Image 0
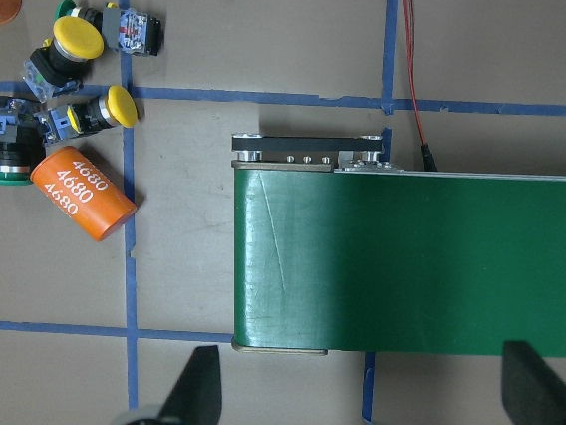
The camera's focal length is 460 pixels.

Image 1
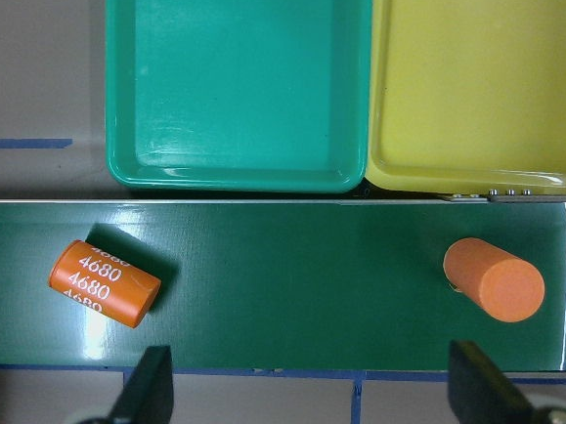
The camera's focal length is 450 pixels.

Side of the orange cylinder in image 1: left.
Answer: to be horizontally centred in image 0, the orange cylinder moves right.
